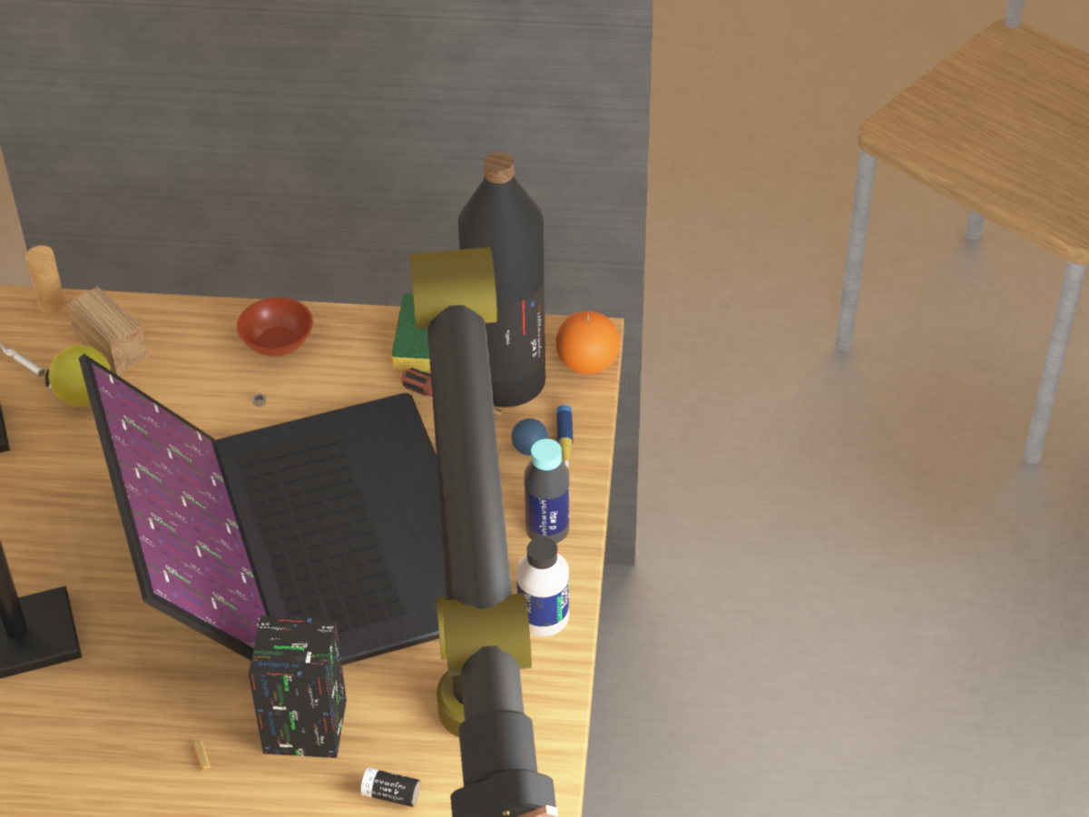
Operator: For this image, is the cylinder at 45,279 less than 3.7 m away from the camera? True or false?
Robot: true
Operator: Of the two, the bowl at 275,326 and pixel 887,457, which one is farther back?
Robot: Pixel 887,457.
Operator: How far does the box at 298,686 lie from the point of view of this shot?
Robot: Looks like 1.92 m.
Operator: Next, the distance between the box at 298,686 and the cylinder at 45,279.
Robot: About 0.70 m.
